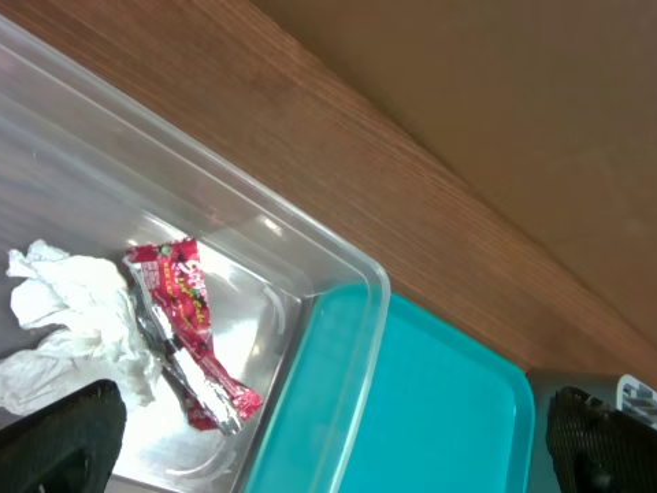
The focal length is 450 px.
Q: Answer this for the image: the point at [611, 396] closer to the camera than the point at [262, 306]?
[A] Yes
[B] No
A: [B] No
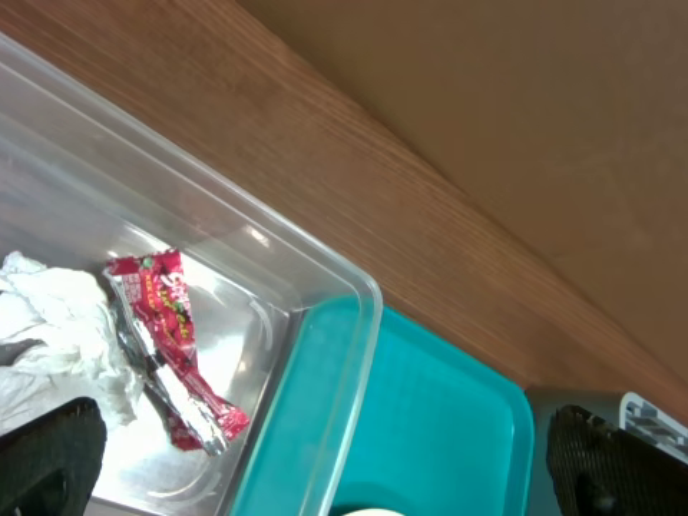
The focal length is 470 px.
Q: Answer this for the image: the point at [486, 349] closer to the camera than the point at [670, 298]?
[A] Yes
[B] No
A: [A] Yes
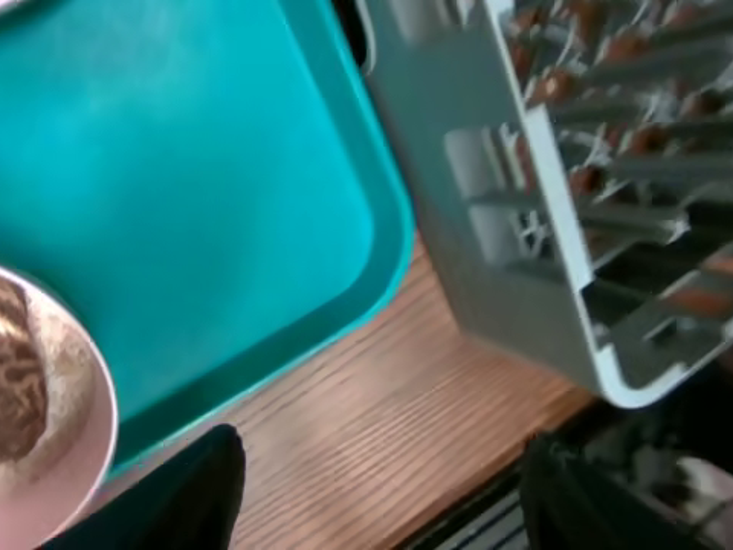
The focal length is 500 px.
Q: Answer this for the image: the point at [17, 289] closer to the camera than the point at [283, 124]?
[A] No
[B] Yes
A: [B] Yes
